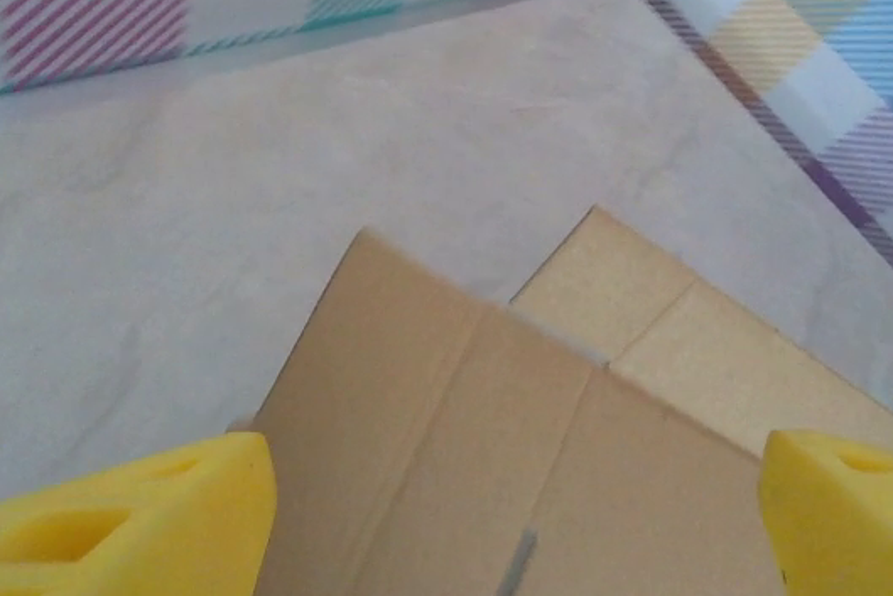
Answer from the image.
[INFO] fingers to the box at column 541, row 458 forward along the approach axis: 2.3 inches
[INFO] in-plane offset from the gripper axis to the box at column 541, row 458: 0.3 inches to the right and 2.3 inches down
